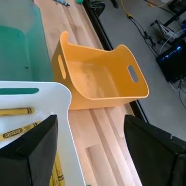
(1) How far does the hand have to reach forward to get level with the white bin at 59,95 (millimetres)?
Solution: 139
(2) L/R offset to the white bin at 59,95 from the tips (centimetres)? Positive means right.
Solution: -3.8
